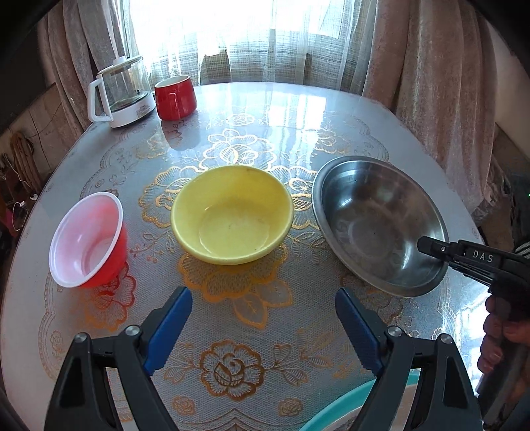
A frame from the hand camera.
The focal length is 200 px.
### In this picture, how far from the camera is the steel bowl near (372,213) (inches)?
About 9.0 inches.

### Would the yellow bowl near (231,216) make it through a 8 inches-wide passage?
Yep.

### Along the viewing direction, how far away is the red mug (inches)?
About 12.0 inches.

